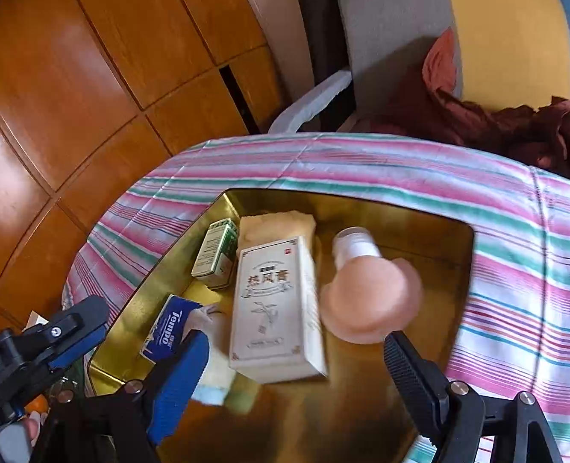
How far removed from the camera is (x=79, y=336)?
0.336 feet

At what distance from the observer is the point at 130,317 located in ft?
0.779

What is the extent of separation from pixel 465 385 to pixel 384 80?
2.977 ft

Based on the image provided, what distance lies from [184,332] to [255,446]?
108 mm

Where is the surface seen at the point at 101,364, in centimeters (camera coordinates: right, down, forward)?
(-20.2, 13.5, 20.5)

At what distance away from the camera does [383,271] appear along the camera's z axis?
0.168 m

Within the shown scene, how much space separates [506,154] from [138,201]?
2.776 feet

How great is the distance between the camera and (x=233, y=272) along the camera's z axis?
273 mm

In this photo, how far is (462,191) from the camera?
24.0cm

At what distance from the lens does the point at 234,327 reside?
160 millimetres

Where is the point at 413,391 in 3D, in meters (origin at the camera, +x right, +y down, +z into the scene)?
(0.044, 0.054, 0.070)

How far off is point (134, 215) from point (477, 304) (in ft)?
2.068

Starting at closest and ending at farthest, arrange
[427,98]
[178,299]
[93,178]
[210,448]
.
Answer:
[210,448] → [178,299] → [427,98] → [93,178]

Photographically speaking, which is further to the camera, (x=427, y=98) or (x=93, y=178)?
(x=93, y=178)

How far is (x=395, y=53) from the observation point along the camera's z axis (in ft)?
2.099

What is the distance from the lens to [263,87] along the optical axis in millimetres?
1117

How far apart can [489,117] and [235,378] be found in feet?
2.052

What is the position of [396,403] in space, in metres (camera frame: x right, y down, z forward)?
(0.075, 0.114, 0.137)

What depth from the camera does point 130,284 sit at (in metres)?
0.348

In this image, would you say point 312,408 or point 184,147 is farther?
point 184,147

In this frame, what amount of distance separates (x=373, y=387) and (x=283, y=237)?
143 mm

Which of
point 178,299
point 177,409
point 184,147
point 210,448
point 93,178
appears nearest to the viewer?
point 177,409

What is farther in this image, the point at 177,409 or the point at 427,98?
the point at 427,98
